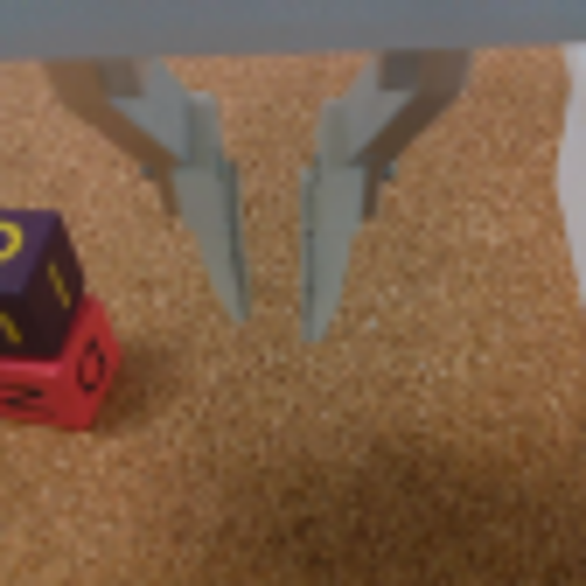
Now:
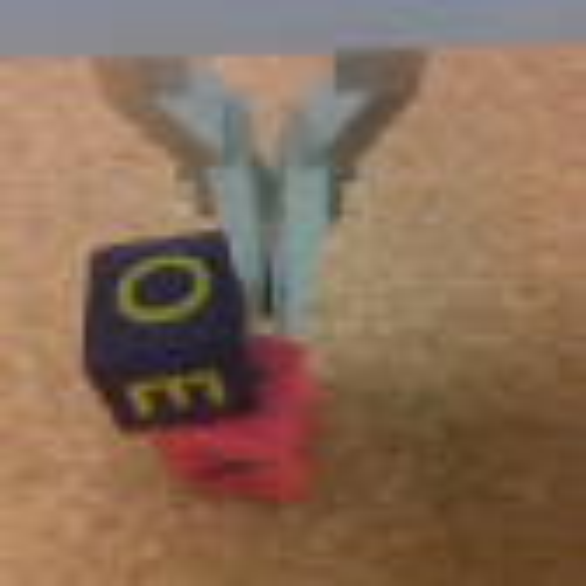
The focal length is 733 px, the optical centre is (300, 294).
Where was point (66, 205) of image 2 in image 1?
out of view
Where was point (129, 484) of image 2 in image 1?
out of view
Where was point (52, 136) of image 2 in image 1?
out of view
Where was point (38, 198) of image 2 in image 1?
out of view
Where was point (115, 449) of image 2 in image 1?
out of view
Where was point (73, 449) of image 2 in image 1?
out of view
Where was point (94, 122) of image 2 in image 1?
out of view
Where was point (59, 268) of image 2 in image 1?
out of view
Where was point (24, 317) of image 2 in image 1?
out of view
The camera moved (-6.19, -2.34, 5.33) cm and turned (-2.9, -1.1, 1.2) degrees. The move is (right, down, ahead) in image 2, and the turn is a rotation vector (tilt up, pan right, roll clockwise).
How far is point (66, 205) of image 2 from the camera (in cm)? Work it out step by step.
In image 1: out of view, so can't triangulate
Estimated depth ≈ 29.1 cm
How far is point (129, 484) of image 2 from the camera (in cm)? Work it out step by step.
In image 1: out of view, so can't triangulate
Estimated depth ≈ 21.5 cm
